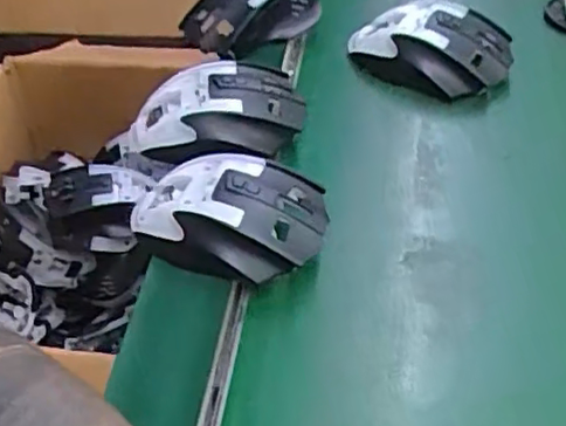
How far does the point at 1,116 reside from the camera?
2.699 ft

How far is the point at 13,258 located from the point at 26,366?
0.47 m

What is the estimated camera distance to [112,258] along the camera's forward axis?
0.71 m

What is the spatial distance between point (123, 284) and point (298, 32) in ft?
0.98

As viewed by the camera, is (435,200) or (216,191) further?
(435,200)

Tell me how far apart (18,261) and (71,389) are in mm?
480

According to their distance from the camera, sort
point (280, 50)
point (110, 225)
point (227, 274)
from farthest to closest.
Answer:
1. point (110, 225)
2. point (280, 50)
3. point (227, 274)

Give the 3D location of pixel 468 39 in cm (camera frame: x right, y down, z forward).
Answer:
(13.2, -12.4, 55.1)

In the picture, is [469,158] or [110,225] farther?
[110,225]

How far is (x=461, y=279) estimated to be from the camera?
1.388 ft

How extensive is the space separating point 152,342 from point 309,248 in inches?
4.11

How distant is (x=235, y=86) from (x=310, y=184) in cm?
9.6

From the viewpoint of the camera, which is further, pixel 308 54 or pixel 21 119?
pixel 21 119

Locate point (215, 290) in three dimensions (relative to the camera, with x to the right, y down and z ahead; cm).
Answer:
(-3.7, 4.3, 41.2)

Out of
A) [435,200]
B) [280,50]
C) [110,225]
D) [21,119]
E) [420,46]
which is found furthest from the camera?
[21,119]

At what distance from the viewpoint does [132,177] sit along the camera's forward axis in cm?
71.1

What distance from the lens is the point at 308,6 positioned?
591mm

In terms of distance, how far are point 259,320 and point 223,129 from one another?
12.9 centimetres

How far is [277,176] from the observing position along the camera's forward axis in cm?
43.0

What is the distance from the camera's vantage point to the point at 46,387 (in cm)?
28.1

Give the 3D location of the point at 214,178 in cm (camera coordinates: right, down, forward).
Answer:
(-3.9, -2.0, 43.0)

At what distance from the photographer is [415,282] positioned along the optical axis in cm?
42.7

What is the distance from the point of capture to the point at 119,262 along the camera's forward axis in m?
0.71
